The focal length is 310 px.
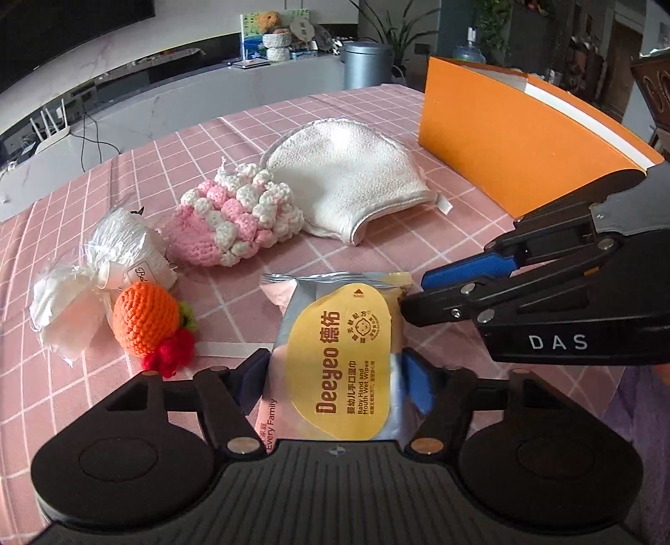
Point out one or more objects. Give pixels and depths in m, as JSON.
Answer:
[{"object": "tall orange cardboard box", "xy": [503, 138], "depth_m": 0.234}, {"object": "pink checked tablecloth", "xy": [240, 142], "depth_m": 0.357}, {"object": "cream terry-cloth mitt", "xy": [348, 185], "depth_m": 0.235}]

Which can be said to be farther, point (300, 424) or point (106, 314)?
point (106, 314)

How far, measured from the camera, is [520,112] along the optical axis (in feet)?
0.668

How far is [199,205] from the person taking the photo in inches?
8.27

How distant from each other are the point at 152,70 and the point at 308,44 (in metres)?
0.823

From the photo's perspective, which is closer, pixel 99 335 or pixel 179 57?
pixel 99 335

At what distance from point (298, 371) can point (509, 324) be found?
0.280ft

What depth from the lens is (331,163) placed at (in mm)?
266

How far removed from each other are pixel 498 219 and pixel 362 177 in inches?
5.27

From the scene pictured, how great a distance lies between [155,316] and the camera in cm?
14.2

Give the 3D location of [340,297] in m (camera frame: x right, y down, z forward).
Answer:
(0.002, 0.007, 0.137)

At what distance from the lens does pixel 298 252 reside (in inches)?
8.90

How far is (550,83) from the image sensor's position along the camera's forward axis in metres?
2.175

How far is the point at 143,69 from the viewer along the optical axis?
3.411 feet

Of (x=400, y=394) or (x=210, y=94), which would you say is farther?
(x=210, y=94)

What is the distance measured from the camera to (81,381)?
0.149 metres

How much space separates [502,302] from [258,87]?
1.530 meters

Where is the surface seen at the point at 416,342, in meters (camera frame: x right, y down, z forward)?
(0.048, 0.036, 0.178)
